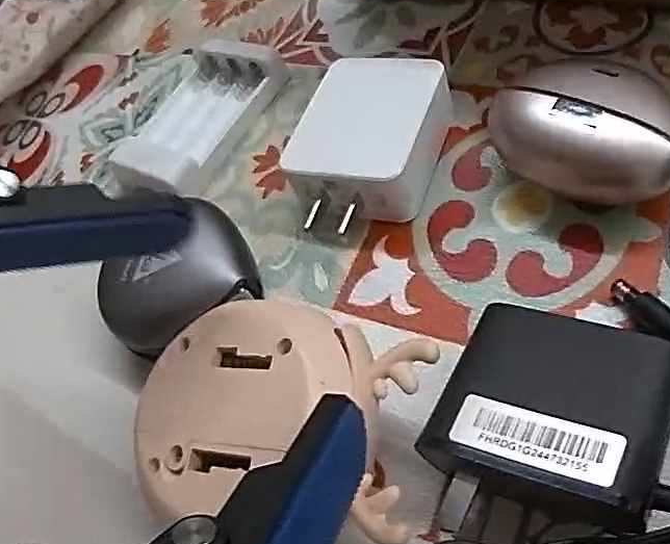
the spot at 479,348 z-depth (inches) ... 5.7
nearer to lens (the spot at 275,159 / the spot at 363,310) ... spot at 363,310
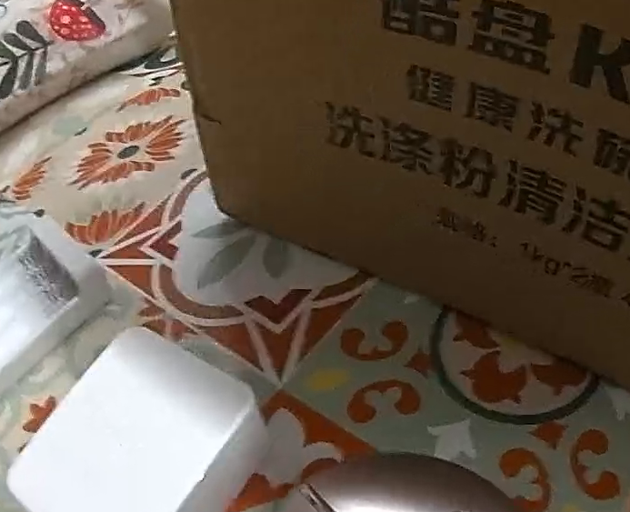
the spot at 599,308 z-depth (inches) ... 4.6
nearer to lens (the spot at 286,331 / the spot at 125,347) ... spot at 125,347
